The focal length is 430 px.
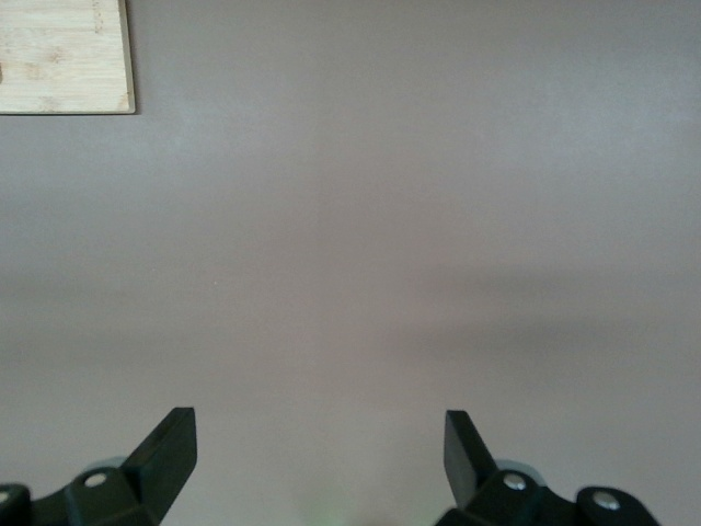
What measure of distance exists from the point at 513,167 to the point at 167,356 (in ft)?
1.765

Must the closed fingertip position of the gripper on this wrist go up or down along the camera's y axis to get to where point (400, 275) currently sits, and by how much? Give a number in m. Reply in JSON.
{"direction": "up", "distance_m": 0.045}

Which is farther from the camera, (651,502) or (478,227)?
(651,502)

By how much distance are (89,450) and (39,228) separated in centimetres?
33.2

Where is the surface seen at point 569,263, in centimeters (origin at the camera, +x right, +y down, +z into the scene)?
(29.5, -0.2, 57.6)

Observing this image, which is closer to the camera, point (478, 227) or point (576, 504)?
point (576, 504)

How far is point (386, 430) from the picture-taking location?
62.4cm

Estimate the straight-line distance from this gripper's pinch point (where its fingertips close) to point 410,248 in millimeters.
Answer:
423

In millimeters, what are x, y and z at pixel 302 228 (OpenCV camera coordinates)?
(-67, -48, 562)

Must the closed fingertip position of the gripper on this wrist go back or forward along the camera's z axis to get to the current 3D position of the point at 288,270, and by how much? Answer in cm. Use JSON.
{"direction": "forward", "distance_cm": 40.9}

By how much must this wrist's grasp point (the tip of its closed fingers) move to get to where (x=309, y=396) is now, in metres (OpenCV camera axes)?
(-0.052, 0.130, 0.447)

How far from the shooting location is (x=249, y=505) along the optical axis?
64.7 cm

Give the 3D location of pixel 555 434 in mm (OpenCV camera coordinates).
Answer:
(303, 254, 628)

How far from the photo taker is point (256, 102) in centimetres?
52.9

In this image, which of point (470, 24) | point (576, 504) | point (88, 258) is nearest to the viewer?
point (576, 504)

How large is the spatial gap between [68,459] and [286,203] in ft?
1.662

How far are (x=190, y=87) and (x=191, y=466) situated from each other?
0.496 m

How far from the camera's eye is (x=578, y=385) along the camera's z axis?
613 mm

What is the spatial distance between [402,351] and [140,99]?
47.5 centimetres

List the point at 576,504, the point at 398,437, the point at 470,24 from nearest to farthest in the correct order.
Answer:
1. the point at 576,504
2. the point at 470,24
3. the point at 398,437

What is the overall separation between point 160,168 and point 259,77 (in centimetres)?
17.1

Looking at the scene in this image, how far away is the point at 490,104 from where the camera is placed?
1.748ft

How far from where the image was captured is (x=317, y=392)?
610mm

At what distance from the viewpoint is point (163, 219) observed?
1.827 ft

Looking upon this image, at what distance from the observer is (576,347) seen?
1.971 ft

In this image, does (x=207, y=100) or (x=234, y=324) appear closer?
(x=207, y=100)

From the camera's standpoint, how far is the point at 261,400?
611 millimetres
